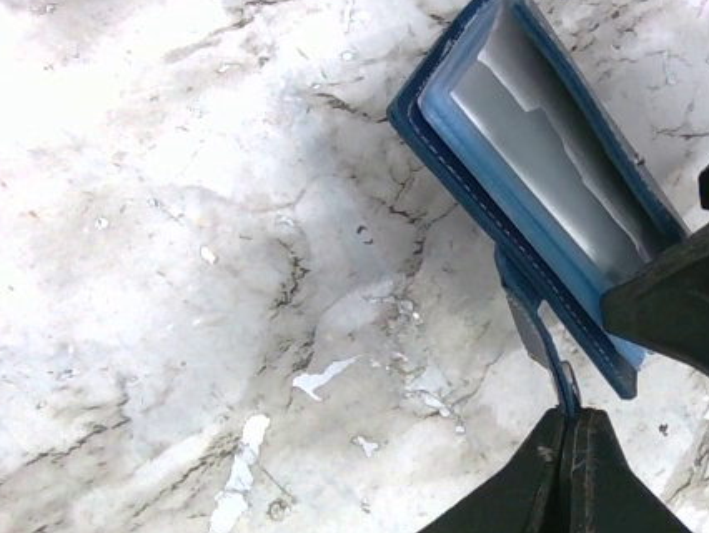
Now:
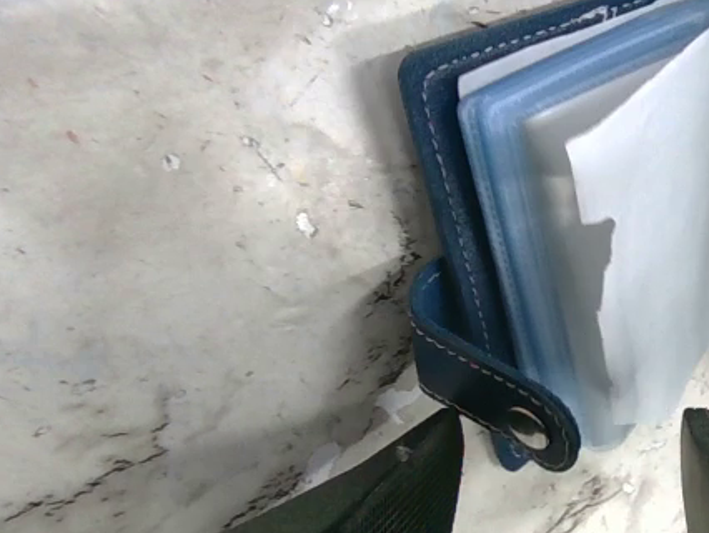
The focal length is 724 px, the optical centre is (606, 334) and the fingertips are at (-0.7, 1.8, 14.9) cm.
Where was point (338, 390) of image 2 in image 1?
[258, 374]
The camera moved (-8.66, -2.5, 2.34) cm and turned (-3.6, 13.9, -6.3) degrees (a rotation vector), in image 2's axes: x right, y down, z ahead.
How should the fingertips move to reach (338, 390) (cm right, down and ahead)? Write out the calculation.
In image 1: (258, 374)
Lens distortion: small
With the camera's turn undone = (258, 374) rotated by (3.6, -13.9, 6.3) degrees = (8, 276)
Shift in x = 8 − 338 = -330 px
Pixels from centre = 8 − 606 = -598 px
Depth = (focal length × move right − pixels from centre × move ahead) ÷ shift = (724 × (-8.66) − (-598) × 2.34) ÷ (-330) = (-6269.84 − (-1399.32)) ÷ (-330) = -4870.52 ÷ (-330) = 14.8 cm
Right of the camera = (x − centre x) × depth ÷ focal length = (338 − 606) × 14.8 ÷ 724 = -5.5 cm
Down from the camera = (y − centre y) × depth ÷ focal length = (390 − 334) × 14.8 ÷ 724 = 1.1 cm
From the fingertips = (right, down, depth) − fingertips = (-5.5, 1.1, 14.8) − (-0.7, 1.8, 14.9) = (-4.8, -0.7, -0.1) cm
Is that point where the fingertips would close? maybe
